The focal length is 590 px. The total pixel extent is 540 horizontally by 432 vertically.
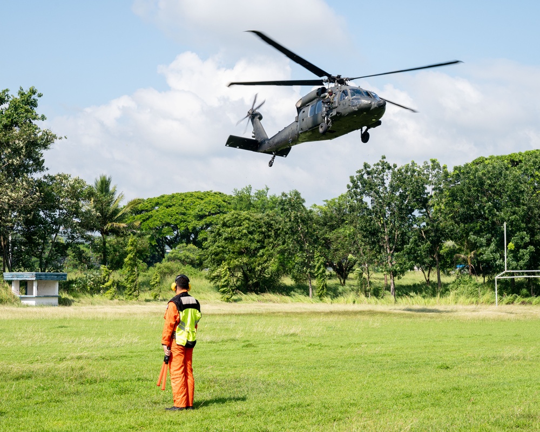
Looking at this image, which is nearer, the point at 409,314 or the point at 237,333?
the point at 237,333

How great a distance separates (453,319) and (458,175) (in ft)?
64.4

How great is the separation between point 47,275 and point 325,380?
29843mm

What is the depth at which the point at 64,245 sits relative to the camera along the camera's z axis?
1810 inches

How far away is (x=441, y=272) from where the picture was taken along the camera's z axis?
54062 millimetres

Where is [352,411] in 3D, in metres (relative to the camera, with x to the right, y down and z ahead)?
(1.27, 3.03, 9.18)

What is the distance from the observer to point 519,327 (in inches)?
934

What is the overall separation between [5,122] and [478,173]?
3410 cm

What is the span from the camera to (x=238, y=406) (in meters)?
9.51

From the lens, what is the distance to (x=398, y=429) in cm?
800

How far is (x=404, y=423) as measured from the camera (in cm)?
833

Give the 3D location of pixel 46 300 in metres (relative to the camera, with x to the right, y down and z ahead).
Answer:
(-13.96, 5.28, 37.09)

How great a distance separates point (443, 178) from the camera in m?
44.0

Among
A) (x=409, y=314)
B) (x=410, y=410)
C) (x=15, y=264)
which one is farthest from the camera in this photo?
(x=15, y=264)

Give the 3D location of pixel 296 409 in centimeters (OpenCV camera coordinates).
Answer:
(41, 305, 938)

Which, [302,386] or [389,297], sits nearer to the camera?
[302,386]

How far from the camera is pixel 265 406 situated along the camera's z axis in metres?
9.50

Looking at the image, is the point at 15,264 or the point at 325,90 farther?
the point at 15,264

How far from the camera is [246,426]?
827 cm

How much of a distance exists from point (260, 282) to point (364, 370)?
3484 centimetres

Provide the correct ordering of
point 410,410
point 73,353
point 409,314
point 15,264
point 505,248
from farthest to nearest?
point 15,264, point 505,248, point 409,314, point 73,353, point 410,410

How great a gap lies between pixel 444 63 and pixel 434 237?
27.8 metres

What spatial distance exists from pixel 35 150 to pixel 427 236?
29.1 m
